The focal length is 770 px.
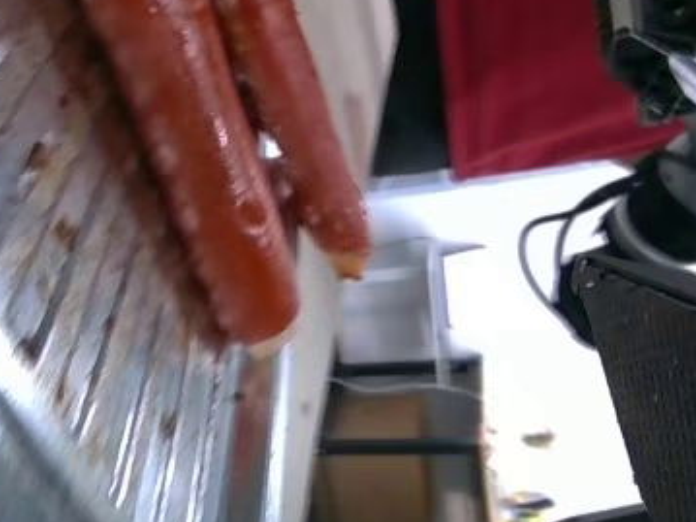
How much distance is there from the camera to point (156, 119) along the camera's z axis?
0.121 metres

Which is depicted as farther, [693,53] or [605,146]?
[605,146]

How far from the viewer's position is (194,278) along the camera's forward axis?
0.146 meters

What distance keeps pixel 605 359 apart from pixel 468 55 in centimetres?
67.2

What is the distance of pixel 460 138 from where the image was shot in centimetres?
76.2

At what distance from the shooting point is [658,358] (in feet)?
0.283

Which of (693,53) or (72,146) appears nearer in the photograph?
(72,146)

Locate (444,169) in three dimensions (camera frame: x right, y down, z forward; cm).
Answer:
(10.0, -9.6, 81.7)

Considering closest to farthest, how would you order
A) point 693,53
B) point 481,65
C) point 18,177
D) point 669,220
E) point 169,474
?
point 18,177
point 169,474
point 693,53
point 669,220
point 481,65

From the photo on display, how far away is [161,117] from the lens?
121 mm

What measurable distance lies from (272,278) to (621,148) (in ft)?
2.162

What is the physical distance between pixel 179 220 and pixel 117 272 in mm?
23

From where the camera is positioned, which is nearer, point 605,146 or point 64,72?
point 64,72

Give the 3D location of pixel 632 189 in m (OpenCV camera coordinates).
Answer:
(0.166, -0.043, 0.471)

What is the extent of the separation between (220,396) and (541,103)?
63.7 cm

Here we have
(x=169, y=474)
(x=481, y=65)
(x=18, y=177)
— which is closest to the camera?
(x=18, y=177)

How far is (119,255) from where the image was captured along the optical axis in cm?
11.6

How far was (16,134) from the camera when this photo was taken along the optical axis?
0.091 m

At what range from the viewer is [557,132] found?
2.417 ft

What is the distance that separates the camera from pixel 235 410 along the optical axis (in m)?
0.162

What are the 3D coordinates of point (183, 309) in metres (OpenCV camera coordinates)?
(-0.030, 0.009, 0.138)

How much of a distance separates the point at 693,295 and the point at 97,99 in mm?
85

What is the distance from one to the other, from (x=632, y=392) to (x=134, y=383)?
0.069 metres
